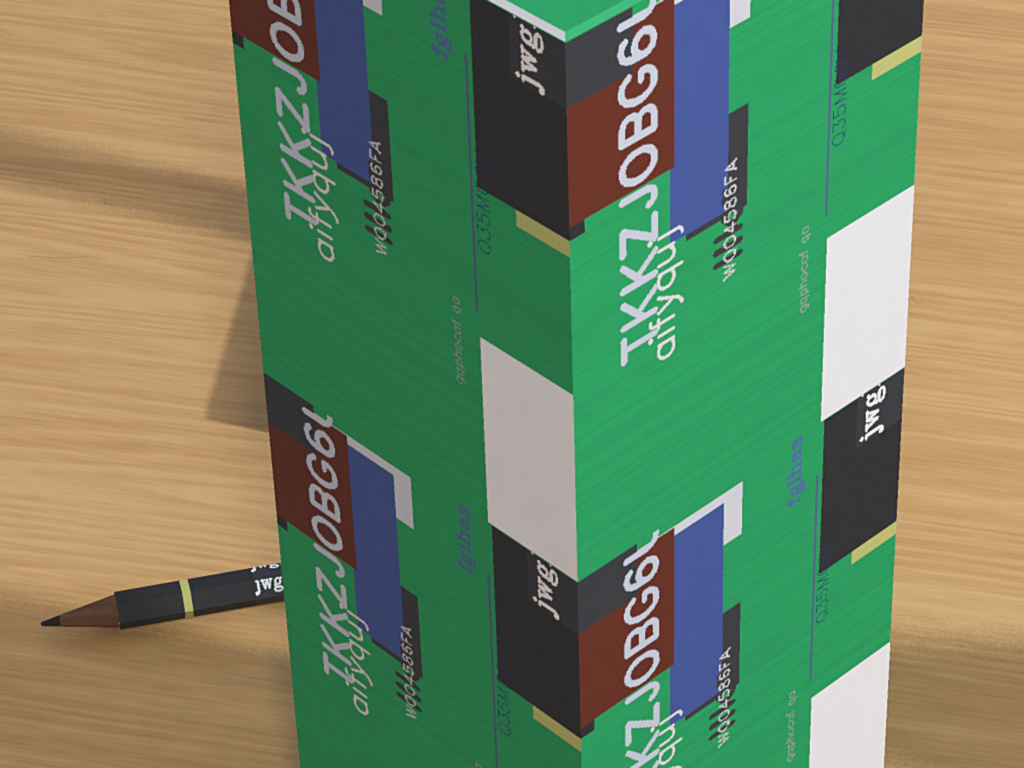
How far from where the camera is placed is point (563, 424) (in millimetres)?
500

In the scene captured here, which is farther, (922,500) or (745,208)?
(922,500)

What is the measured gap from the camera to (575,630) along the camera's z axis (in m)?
0.524

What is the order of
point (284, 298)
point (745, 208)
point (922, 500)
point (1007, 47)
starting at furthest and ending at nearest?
point (1007, 47) → point (922, 500) → point (284, 298) → point (745, 208)

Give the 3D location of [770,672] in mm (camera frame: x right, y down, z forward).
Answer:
(42, 47, 569)

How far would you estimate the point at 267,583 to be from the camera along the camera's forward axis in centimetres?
70.1

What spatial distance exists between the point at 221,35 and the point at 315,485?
0.332 m

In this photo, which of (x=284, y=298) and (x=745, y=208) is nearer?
(x=745, y=208)

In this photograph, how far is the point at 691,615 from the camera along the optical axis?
0.544m

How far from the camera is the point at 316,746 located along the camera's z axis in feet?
1.989

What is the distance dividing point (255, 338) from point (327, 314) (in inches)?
9.51

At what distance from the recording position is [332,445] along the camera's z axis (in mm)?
554

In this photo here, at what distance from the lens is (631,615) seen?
532mm

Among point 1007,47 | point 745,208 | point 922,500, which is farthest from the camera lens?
point 1007,47

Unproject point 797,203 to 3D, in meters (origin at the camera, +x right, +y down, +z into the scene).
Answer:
(0.042, -0.027, 0.513)

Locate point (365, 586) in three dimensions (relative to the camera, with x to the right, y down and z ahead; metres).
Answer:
(-0.024, 0.033, 0.567)

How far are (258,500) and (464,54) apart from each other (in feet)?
0.880

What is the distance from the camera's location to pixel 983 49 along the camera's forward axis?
2.823ft

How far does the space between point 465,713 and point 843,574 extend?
67 mm

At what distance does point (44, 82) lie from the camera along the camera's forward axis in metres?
0.861

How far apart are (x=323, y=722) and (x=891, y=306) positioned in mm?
129

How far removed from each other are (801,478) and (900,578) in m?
0.163
